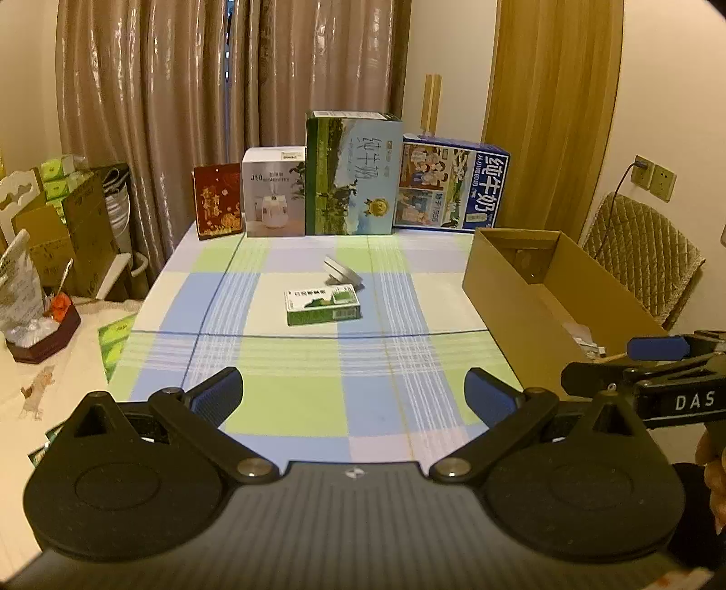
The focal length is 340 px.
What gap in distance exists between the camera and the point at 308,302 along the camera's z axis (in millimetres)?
518

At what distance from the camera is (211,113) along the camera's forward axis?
130.9cm

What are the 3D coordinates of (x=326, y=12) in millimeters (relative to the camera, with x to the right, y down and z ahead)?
(-125, -1210, 1121)

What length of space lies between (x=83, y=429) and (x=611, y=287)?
2.137ft

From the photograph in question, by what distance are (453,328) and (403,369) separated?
0.128 metres

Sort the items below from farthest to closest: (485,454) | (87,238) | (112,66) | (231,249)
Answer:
(112,66), (87,238), (231,249), (485,454)

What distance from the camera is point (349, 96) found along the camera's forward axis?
1409 mm

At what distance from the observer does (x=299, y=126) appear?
4.735ft

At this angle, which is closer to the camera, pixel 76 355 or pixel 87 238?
pixel 76 355

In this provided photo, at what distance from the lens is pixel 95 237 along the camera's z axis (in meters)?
1.021

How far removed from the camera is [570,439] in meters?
0.061

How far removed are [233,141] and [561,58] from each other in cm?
133.9

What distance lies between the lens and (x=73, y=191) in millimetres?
829

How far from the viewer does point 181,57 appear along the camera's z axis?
3.701 feet

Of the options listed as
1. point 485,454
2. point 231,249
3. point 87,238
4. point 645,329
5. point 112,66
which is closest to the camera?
point 485,454

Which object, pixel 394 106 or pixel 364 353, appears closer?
pixel 364 353

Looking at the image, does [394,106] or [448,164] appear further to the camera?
[394,106]

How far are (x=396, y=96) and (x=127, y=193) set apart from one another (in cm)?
135.1

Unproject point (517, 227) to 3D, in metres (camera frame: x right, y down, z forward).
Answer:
(0.507, -0.189, 0.957)

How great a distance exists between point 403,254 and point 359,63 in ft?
3.743

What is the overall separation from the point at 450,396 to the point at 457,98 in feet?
2.891

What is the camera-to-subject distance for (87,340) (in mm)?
757

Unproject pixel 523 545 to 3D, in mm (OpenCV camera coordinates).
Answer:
(27, 40, 37)
